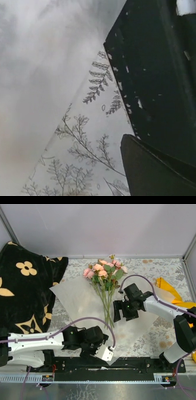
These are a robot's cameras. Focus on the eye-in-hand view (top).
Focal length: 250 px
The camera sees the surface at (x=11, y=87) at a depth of 20.2 cm.
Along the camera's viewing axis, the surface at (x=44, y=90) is 20.0 cm out.
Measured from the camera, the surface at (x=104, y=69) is 18.9 cm away.
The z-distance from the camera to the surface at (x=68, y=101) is 20.2 cm.
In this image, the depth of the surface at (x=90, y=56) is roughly 18.6 cm.
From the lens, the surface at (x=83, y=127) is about 21.0 cm away.
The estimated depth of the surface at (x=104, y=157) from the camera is 21.9 cm.
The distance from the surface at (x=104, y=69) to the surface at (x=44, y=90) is 5.0 cm.
